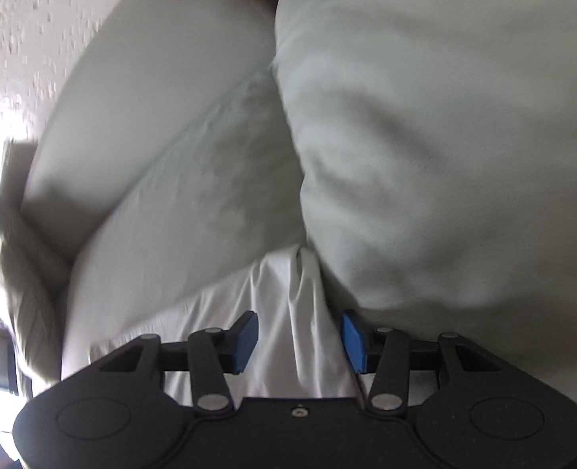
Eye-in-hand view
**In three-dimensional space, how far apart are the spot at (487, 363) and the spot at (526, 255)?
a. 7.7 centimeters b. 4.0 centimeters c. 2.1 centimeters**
b

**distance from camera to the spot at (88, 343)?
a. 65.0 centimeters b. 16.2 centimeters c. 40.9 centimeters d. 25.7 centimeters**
c

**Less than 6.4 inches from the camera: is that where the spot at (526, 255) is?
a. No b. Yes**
b

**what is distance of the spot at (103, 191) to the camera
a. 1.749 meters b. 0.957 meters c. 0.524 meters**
c

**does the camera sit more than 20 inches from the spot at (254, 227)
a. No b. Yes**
a

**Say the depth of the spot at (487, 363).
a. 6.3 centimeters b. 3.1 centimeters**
a

